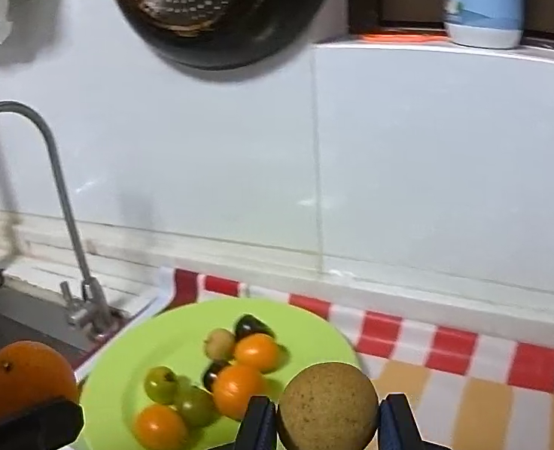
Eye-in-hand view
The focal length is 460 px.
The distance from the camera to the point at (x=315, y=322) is 39.3 cm.
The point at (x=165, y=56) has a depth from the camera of 41.3 cm.
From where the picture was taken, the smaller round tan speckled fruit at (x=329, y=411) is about 10.6 cm away.
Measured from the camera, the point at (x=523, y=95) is 28.7 cm away.
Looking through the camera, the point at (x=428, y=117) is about 32.9 cm away.
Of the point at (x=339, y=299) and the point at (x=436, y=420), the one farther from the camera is the point at (x=339, y=299).
